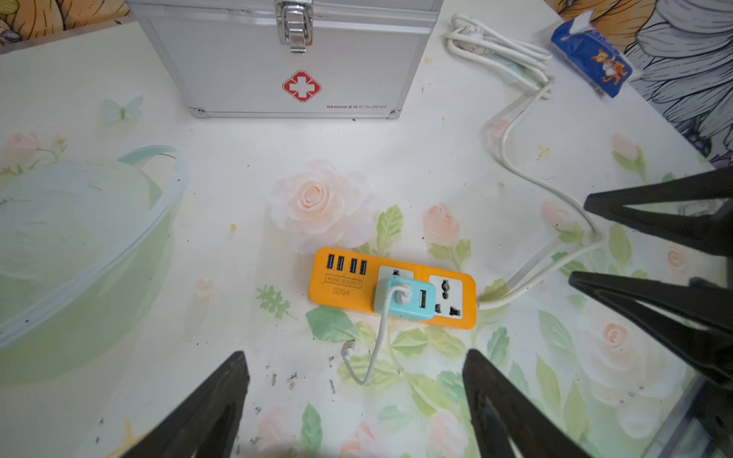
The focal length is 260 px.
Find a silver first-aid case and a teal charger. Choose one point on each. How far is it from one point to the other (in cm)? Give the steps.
Silver first-aid case: at (255, 58), depth ≈ 24.6 cm
Teal charger: at (418, 310), depth ≈ 19.5 cm
Difference across the image ≈ 25.5 cm
Depth difference = 24.6 - 19.5 = 5.1 cm
Distance = sqrt(difference across the image^2 + depth difference^2) = sqrt(25.5^2 + 5.1^2) = 26.0 cm
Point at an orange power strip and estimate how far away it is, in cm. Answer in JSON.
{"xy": [347, 274], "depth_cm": 24.1}
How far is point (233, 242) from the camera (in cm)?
26.8
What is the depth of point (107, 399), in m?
0.212
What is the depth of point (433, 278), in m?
0.251
